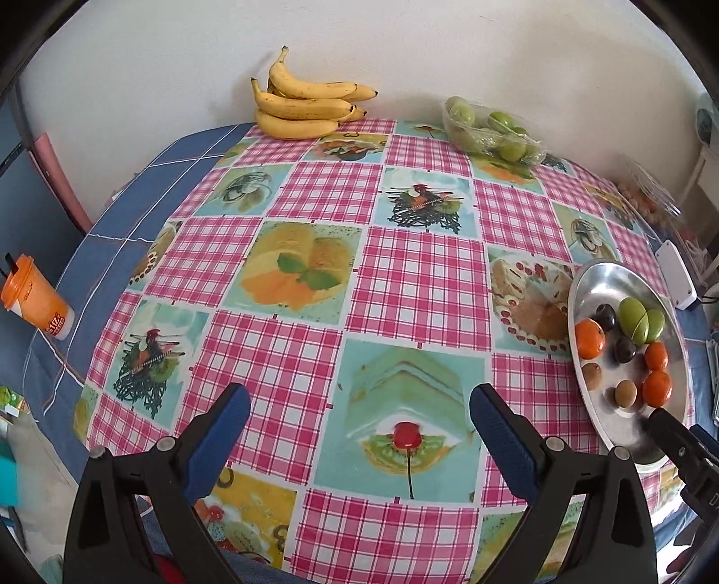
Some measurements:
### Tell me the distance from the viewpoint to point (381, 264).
26.0 centimetres

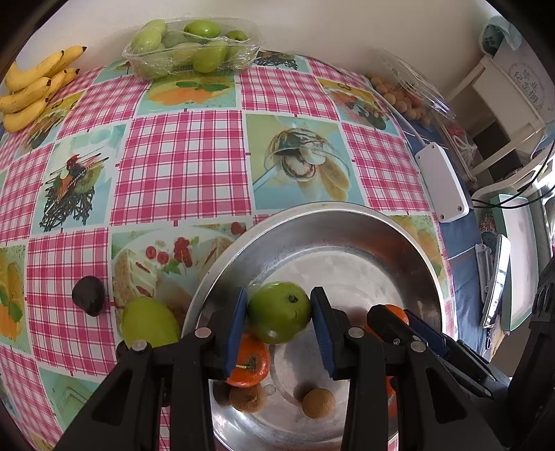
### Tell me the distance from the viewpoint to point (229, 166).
18.1 centimetres

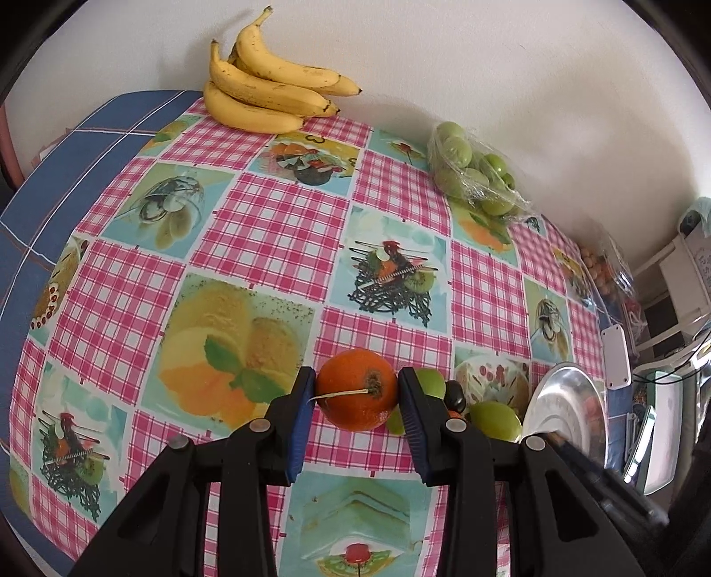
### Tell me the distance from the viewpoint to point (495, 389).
24.2 centimetres

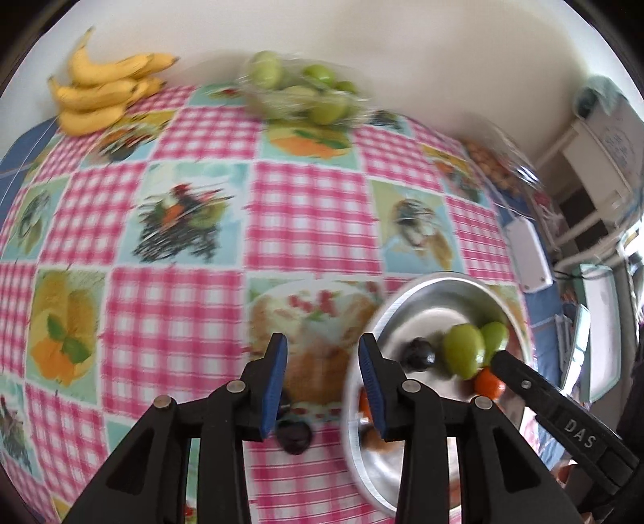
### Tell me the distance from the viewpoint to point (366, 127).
32.4 centimetres

